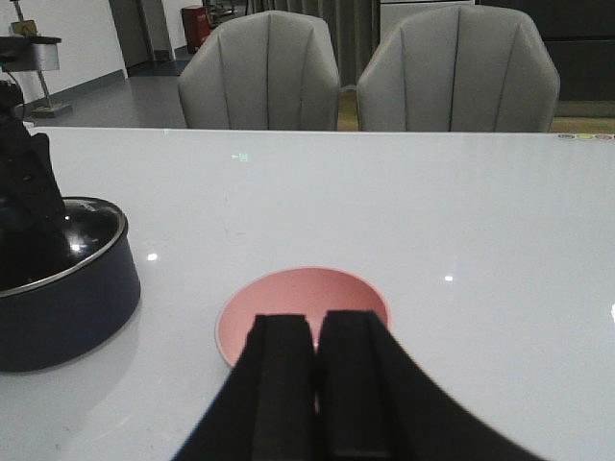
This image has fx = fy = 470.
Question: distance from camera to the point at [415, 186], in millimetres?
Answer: 686 mm

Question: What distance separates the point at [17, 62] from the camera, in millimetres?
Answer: 364 mm

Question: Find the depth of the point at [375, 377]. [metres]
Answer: 0.091 m

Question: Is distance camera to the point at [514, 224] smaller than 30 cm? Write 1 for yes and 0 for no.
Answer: 0

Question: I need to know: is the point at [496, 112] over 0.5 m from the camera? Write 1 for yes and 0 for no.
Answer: 1

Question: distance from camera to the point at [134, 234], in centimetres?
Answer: 62.5 cm

